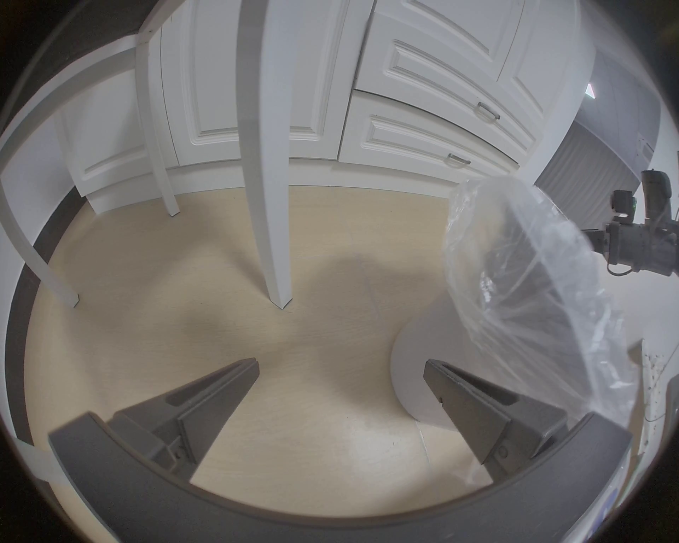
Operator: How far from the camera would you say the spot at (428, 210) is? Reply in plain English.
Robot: I'd estimate 0.542 metres.
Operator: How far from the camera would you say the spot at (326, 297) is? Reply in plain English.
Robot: I'd estimate 0.303 metres.
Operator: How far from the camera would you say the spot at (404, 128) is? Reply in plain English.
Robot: I'd estimate 0.383 metres.
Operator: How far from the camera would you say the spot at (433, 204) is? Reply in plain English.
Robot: I'd estimate 0.577 metres.
